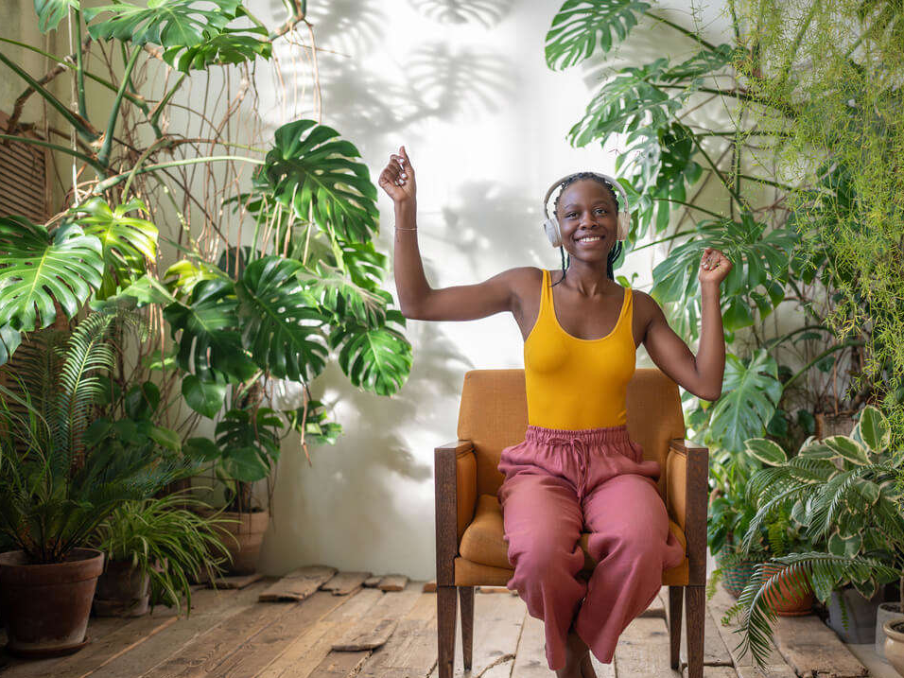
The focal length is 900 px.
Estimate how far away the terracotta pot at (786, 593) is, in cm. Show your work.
Endpoints: (789, 566), (789, 616)
Actual span: about 12.9 cm
Span in the image = 616 - 566 = 50 px
Depth = focal length * actual span / span in the image = 900 * 12.9 / 50 = 232.2 cm
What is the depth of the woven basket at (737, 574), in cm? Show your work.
Endpoints: (734, 552), (734, 598)
Actual span: about 15.8 cm
Span in the image = 598 - 552 = 46 px
Depth = focal length * actual span / span in the image = 900 * 15.8 / 46 = 309.1 cm
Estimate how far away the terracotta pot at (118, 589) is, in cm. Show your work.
Endpoints: (121, 560), (121, 617)
Actual span: about 18.8 cm
Span in the image = 617 - 560 = 57 px
Depth = focal length * actual span / span in the image = 900 * 18.8 / 57 = 296.8 cm
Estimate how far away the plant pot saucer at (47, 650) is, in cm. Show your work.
Endpoints: (6, 650), (88, 643)
Actual span: about 23.0 cm
Span in the image = sqrt((88 - 6)^2 + (650 - 643)^2) = 82 px
Depth = focal length * actual span / span in the image = 900 * 23.0 / 82 = 252.4 cm
